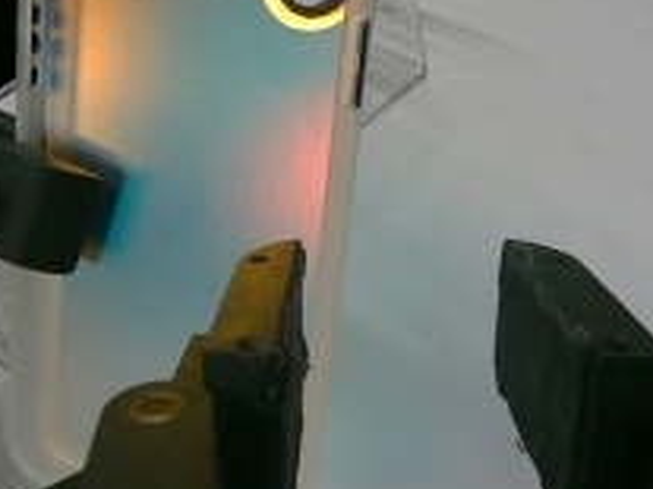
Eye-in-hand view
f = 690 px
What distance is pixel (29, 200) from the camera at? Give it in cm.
around 13.3cm
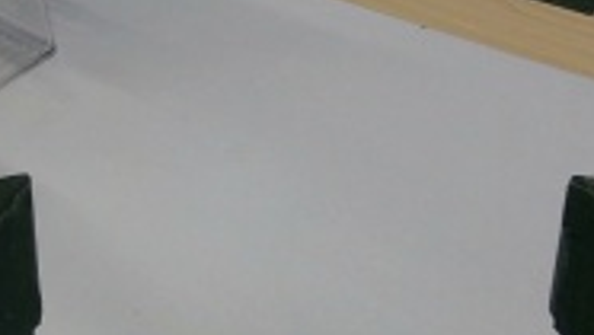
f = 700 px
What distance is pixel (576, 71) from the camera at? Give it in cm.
around 40.3cm
